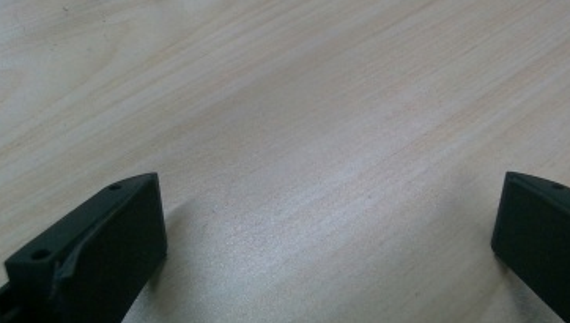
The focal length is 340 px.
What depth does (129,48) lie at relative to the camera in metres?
0.137

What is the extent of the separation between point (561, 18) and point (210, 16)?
0.148m

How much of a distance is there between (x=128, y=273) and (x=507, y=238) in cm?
8.6

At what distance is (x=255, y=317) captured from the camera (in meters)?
0.093

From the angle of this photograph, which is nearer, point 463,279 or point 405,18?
point 463,279

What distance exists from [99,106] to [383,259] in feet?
0.363

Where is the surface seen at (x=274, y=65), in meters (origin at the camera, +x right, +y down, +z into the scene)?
(-0.004, -0.037, 0.132)

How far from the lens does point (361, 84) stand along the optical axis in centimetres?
12.7

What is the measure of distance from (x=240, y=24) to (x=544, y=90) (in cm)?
12.0

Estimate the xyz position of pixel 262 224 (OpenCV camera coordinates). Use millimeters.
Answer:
(-7, 19, 105)

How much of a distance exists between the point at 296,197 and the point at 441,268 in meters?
0.047

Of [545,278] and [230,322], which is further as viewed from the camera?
[230,322]

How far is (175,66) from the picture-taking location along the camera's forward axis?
0.435 feet

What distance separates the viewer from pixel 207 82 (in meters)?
0.129

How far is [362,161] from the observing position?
11.3cm

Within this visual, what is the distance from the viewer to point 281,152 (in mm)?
115

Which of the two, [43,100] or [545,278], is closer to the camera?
[545,278]

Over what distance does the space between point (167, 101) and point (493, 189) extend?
115mm

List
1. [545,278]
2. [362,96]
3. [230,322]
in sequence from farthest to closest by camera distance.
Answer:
[362,96] > [230,322] > [545,278]

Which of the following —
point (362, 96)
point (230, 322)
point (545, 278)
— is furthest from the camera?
point (362, 96)

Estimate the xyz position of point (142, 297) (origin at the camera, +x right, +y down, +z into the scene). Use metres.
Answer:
(-0.040, 0.038, 0.096)

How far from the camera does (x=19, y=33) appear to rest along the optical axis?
0.142 meters

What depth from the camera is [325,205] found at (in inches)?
4.20
